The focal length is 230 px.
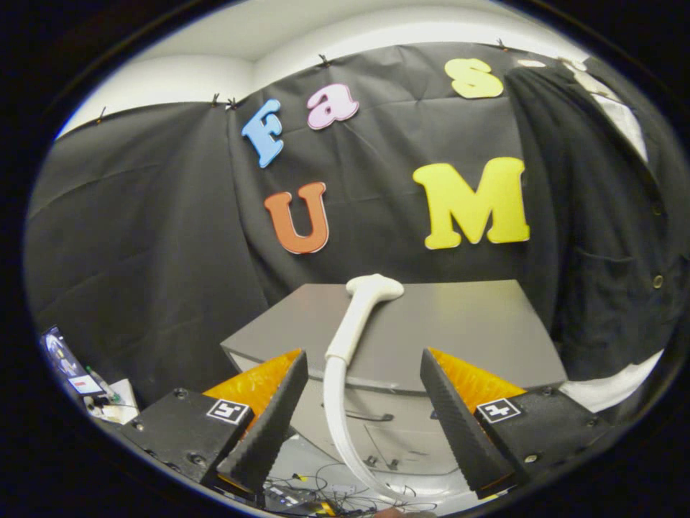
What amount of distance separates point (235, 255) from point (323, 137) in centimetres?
65.0

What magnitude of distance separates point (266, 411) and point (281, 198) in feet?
2.97

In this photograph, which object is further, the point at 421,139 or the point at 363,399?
the point at 421,139

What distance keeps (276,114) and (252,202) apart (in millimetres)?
459

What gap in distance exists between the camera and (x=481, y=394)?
7.6cm

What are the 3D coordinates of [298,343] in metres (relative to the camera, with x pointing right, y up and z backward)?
(-0.077, -0.154, -0.345)

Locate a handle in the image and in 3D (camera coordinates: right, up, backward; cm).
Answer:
(371,418), at (3.0, -26.5, -25.7)

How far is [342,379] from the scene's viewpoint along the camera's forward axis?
0.764ft

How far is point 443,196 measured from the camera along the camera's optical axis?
664 millimetres

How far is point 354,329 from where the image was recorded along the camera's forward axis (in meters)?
0.30

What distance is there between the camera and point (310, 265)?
0.94m

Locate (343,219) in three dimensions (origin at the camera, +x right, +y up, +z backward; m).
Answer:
(-0.005, 0.162, -0.830)

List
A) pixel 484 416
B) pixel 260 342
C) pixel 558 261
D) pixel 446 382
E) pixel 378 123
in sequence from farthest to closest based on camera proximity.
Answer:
pixel 378 123
pixel 260 342
pixel 558 261
pixel 446 382
pixel 484 416

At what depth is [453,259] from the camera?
2.361 feet

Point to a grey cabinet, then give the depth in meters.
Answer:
(477,331), 0.286 meters

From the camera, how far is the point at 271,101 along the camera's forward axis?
0.74 m

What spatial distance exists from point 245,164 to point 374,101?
60.4 centimetres

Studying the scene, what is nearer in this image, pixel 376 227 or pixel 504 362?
pixel 504 362

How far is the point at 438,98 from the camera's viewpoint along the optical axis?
560 millimetres
